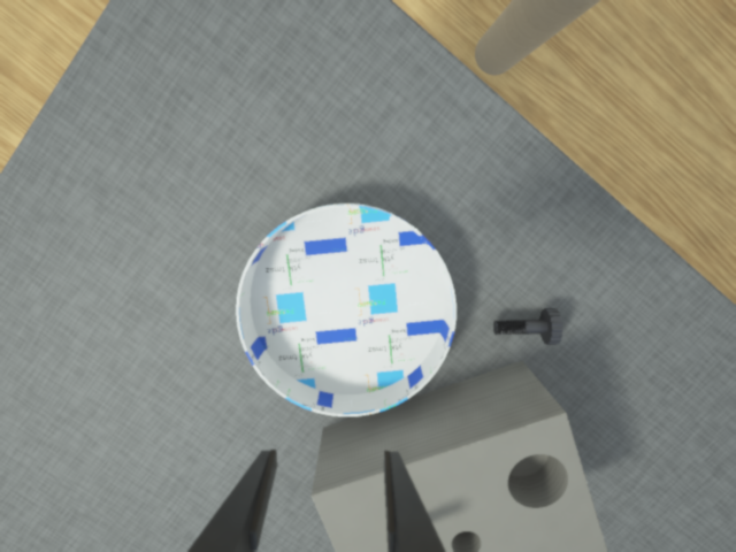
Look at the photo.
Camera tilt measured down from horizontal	78°
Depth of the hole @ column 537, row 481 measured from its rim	2.9 cm
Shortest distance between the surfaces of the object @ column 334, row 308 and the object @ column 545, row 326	3.0 cm
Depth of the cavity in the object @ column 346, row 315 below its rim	2.7 cm
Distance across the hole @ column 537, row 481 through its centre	3.4 cm
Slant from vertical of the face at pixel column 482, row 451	90°
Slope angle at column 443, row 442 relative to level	90°
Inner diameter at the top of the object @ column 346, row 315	13.3 cm
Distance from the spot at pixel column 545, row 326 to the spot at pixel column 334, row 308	13.9 cm
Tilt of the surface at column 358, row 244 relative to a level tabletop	0°
